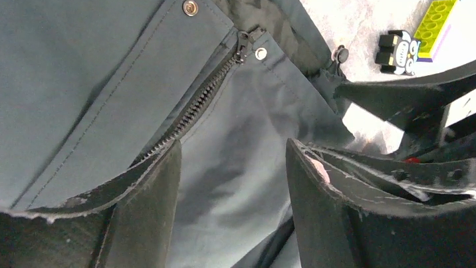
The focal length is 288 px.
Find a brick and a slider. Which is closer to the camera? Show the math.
Brick: pixel (435, 18), depth ≈ 39.2 cm
Slider: pixel (241, 50), depth ≈ 23.4 cm
Compare the depths: 23.4 < 39.2
Answer: slider
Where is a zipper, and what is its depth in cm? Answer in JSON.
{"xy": [197, 105], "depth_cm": 21.7}
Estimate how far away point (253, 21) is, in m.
0.241
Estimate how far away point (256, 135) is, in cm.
23.5
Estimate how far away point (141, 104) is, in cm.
19.6
